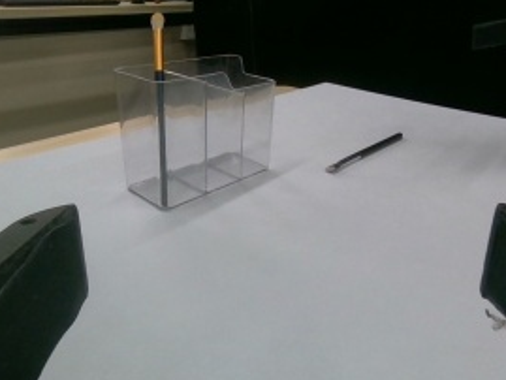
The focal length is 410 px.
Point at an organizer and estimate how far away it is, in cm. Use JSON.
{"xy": [196, 113], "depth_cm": 30.4}
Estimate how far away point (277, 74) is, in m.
1.609
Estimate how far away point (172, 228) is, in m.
0.298
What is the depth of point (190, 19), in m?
1.442
